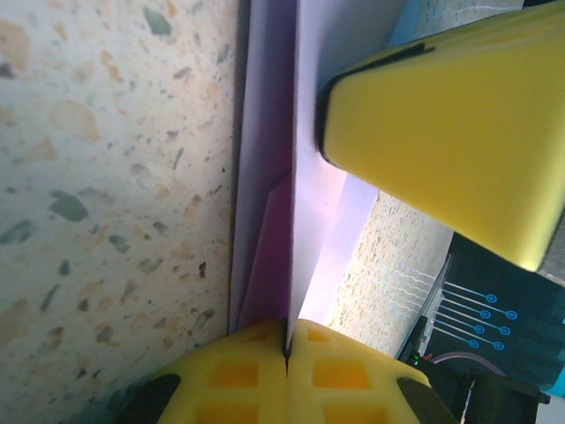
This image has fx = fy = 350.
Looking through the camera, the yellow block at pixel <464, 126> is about 5.1 cm away.
